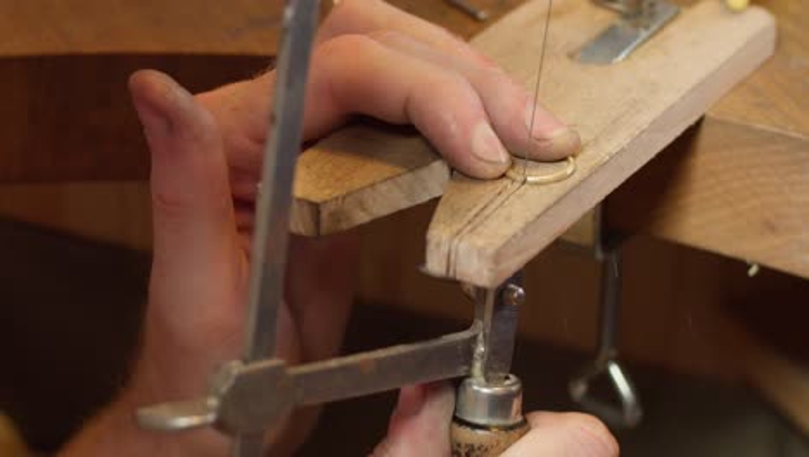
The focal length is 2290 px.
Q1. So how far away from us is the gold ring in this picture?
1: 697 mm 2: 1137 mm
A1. 1

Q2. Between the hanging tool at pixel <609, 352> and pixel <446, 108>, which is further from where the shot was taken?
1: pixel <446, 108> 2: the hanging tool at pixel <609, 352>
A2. 2

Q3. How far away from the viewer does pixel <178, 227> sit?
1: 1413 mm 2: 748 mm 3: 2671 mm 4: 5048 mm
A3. 2

